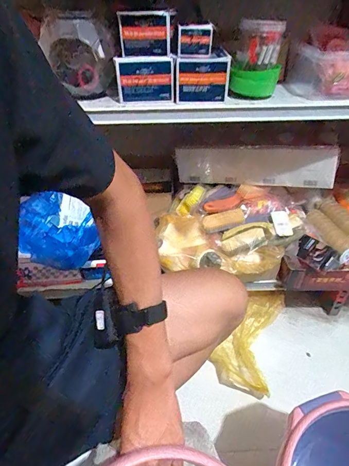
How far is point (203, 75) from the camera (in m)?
0.578
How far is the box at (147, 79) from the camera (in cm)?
60.3
